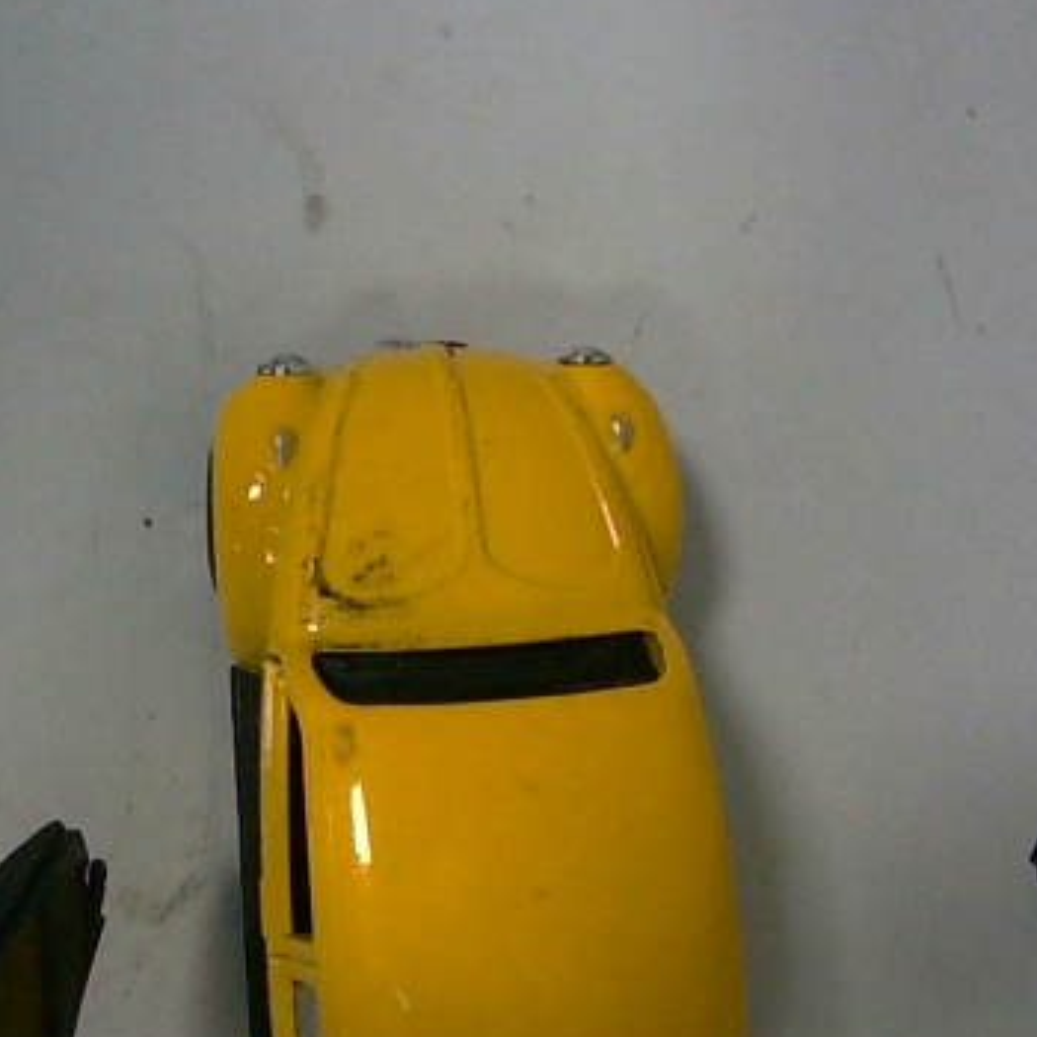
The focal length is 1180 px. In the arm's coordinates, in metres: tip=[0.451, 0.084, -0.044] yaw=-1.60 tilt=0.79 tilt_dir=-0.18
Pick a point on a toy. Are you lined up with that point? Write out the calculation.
Toy: at (481, 822)
Spot straight below the gripper: (514, 832)
Gap right in the picture ≈ -0.004 m
Gap up in the picture ≈ 0.001 m
Picture right, in the arm's axes = (cos(yaw), sin(yaw)) = (cos(-1.60), sin(-1.60)) = (-0.029, -1.000)
Picture up, in the arm's axes = (-sin(yaw), cos(yaw)) = (1.000, -0.029)
Move = gap right × picture right + gap up × picture up = -0.004 × (-0.029, -1.000) + 0.001 × (1.000, -0.029) = (0.001, 0.004) m
New position = tip + move = (0.451, 0.084) + (0.001, 0.004) = (0.452, 0.088) m
Length of the move = √(0.001² + 0.004²) = 0.004 m
Lined up (within 0.02 m)? 0.004 < 0.02, so yes
